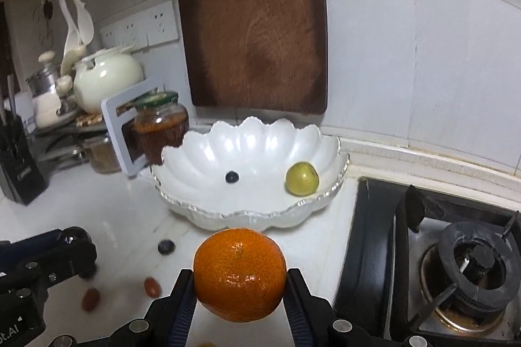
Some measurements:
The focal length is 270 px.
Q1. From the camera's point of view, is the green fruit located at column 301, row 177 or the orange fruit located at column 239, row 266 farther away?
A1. The green fruit sits farther back.

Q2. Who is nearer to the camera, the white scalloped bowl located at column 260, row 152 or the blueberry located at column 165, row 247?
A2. That's the blueberry.

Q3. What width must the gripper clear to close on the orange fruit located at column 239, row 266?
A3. It measures about 3.9 centimeters.

